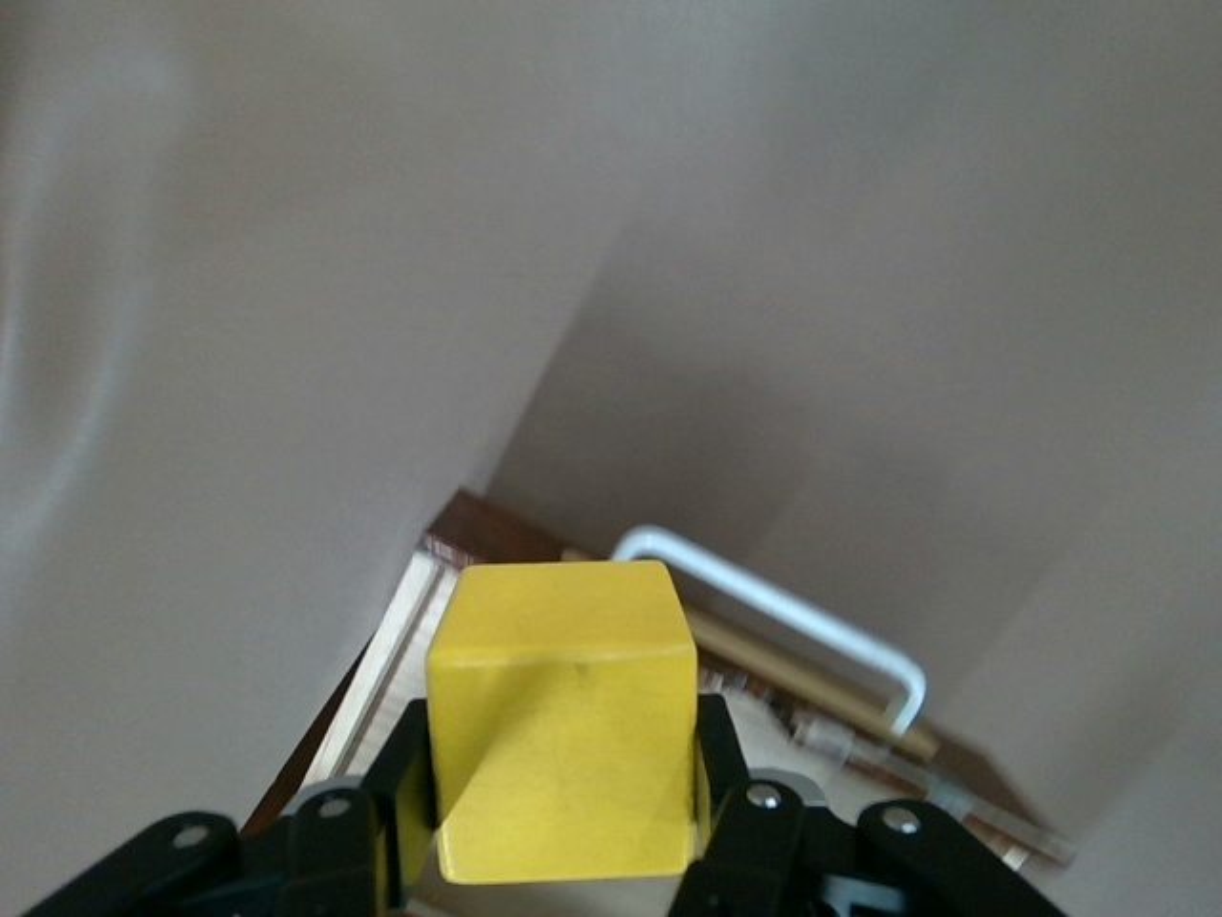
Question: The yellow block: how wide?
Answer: Probably around 0.049 m.

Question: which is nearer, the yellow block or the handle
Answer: It looks like the yellow block is nearer.

